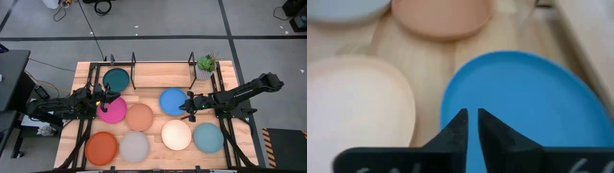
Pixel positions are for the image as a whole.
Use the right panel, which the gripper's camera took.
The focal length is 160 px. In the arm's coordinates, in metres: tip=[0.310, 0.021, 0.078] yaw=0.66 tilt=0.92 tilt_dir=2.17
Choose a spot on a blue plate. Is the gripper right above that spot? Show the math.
Blue plate: pixel (523, 100)
Going straight down, the gripper lands at: (463, 142)
Error right in the picture ≈ 0.083 m
Error up in the picture ≈ 0.055 m
Picture right, in the arm's axes = (cos(yaw), sin(yaw)) = (cos(0.66), sin(0.66)) = (0.790, 0.613)
Picture up, in the arm's axes = (-sin(yaw), cos(yaw)) = (-0.613, 0.790)
Move = error right · picture right + error up · picture up = 0.083 · (0.790, 0.613) + 0.055 · (-0.613, 0.790) = (0.032, 0.094) m
Target = tip + move = (0.310, 0.021) + (0.032, 0.094) = (0.342, 0.115) m
Distance to move = √(0.032² + 0.094²) = 0.099 m
Lined up (within 0.02 m)? 0.099 ≥ 0.02, so no
